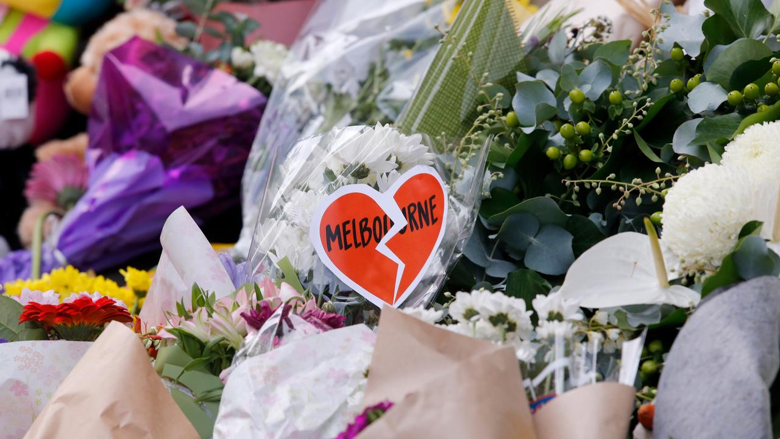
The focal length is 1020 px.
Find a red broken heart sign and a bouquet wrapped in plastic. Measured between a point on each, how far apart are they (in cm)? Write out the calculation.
Red broken heart sign: at (382, 233), depth ≈ 98.1 cm
Bouquet wrapped in plastic: at (368, 214), depth ≈ 97.7 cm
Difference in the image plane ≈ 2.2 cm
Depth difference = 98.1 − 97.7 = 0.4 cm
Total distance = √(difference in the image plane² + depth difference²) = √(2.2² + 0.4²) = 2.2 cm
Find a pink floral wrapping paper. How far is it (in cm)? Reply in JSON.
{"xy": [298, 388], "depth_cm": 84.6}
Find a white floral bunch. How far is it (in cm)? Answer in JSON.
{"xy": [330, 175], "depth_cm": 99.5}
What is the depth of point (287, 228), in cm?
100.1
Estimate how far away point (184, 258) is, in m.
1.062
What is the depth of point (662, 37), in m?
1.156
